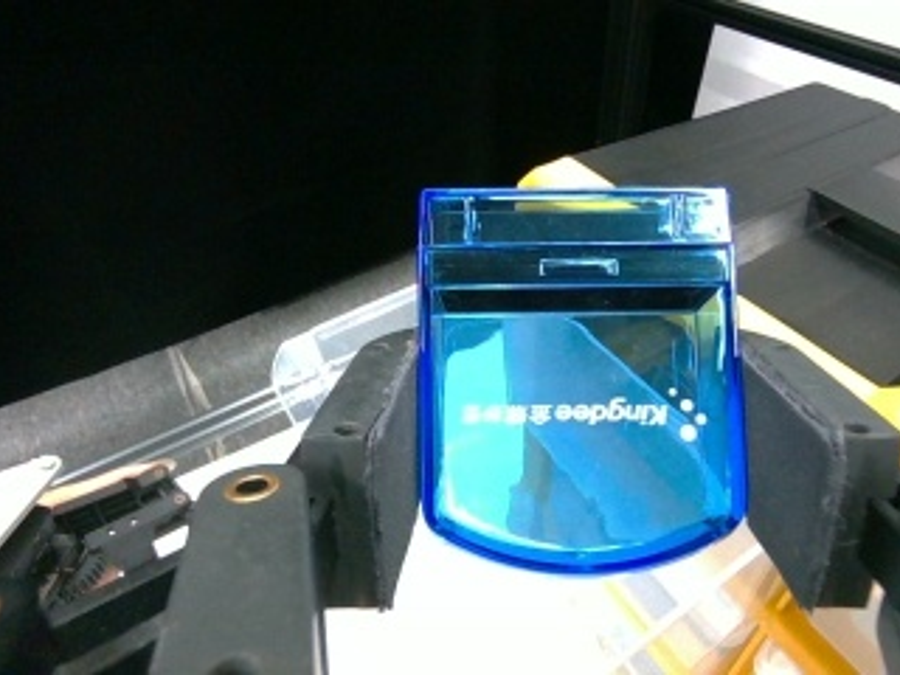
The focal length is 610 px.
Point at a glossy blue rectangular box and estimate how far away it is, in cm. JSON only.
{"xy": [583, 448], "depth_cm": 9.7}
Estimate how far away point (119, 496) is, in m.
0.327
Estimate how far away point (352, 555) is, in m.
0.075
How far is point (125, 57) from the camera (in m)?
0.959
